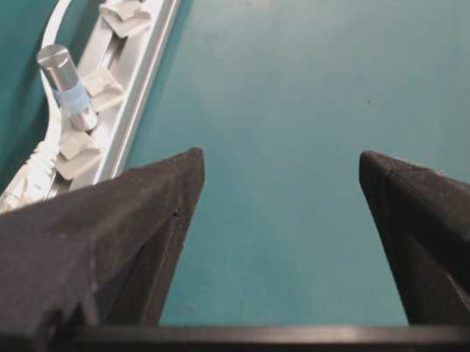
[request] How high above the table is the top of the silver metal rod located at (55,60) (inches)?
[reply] Its top is 3 inches up.
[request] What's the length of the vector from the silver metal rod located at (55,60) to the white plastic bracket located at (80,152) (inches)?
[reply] Around 2 inches, point to point.
